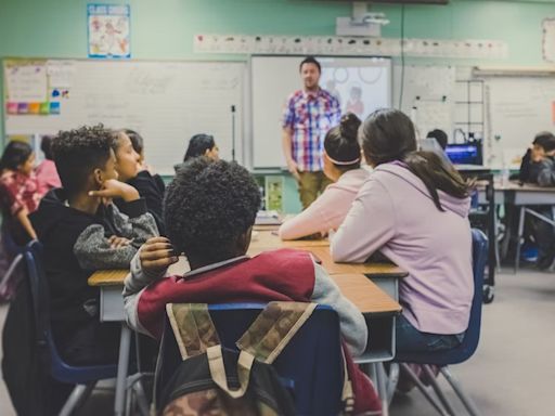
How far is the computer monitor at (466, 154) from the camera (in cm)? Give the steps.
Opposite edges: (445, 152), (482, 152)
True size ≈ 30.7 cm
Size in the image = 482 - 445 = 37 px
Focal length ≈ 640 px
Distance = focal length * true size / size in the image = 640 * 30.7 / 37 = 531.0 cm
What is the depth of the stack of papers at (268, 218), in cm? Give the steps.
Opposite edges: (255, 218), (282, 218)
True size ≈ 13.3 cm
Size in the image = 282 - 255 = 27 px
Distance = focal length * true size / size in the image = 640 * 13.3 / 27 = 315.3 cm
